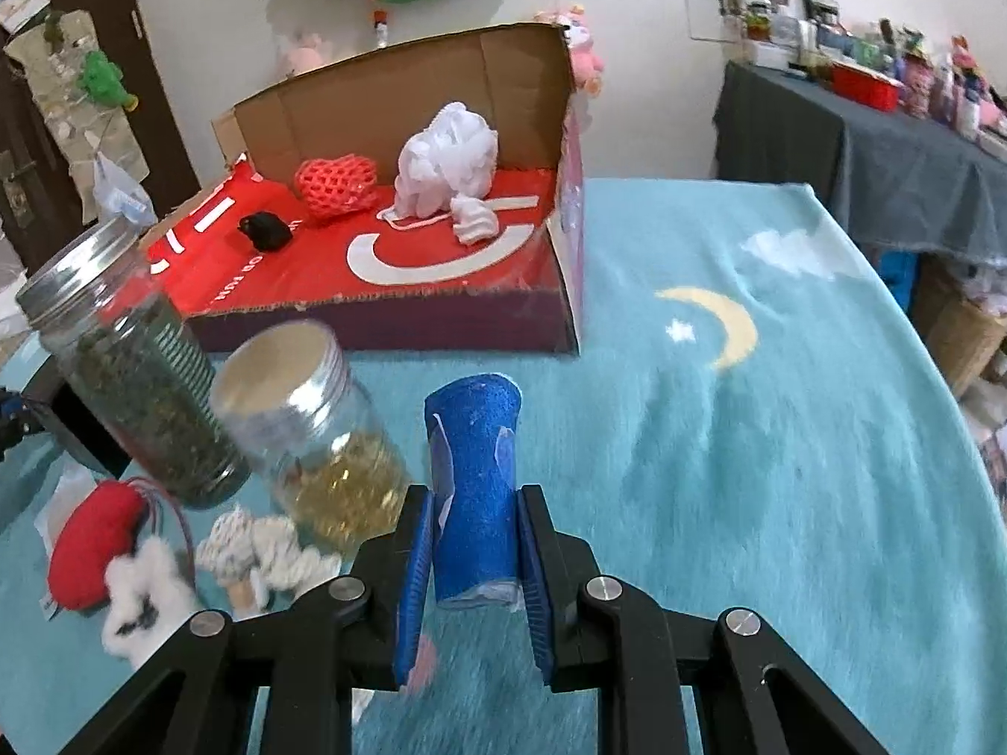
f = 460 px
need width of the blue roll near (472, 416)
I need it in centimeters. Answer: 2.1 centimeters.
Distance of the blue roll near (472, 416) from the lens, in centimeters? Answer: 13.1 centimeters.
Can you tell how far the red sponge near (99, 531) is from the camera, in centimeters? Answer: 15.2 centimeters.
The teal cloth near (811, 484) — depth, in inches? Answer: 5.3 inches.
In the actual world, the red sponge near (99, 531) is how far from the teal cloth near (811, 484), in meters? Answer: 0.300 meters.
